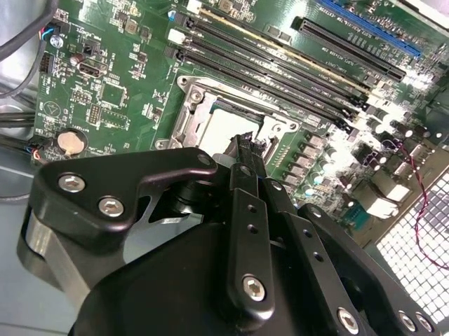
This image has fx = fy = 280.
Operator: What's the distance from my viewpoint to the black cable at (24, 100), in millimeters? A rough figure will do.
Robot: approximately 215 mm
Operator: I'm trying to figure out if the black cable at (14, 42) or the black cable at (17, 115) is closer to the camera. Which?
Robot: the black cable at (14, 42)
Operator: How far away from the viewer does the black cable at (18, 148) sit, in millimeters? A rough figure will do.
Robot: approximately 239 mm
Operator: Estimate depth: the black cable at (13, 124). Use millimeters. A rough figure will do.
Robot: approximately 221 mm
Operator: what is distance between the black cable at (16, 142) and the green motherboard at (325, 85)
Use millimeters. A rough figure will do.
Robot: approximately 259 mm
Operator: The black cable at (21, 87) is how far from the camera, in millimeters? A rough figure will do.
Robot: approximately 156 mm
